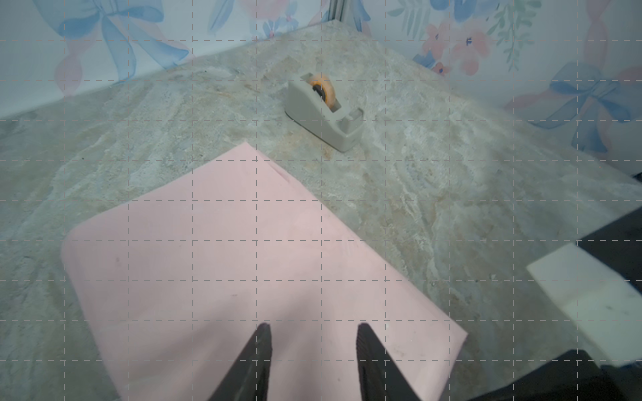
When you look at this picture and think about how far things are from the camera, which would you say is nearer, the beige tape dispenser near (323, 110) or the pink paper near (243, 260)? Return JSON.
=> {"answer": "pink paper"}
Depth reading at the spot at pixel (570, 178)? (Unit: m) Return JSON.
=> {"answer_m": 0.369}
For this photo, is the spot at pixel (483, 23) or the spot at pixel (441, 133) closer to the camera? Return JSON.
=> {"answer": "spot at pixel (441, 133)"}
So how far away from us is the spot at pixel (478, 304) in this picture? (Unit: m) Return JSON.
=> {"answer_m": 0.229}
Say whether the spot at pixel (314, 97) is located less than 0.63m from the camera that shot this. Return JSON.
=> {"answer": true}
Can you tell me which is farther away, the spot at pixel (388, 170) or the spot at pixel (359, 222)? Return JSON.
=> {"answer": "spot at pixel (388, 170)"}
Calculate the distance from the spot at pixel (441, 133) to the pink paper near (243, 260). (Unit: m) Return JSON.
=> {"answer_m": 0.375}
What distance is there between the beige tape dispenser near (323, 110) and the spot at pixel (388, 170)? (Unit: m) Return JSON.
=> {"answer_m": 0.118}
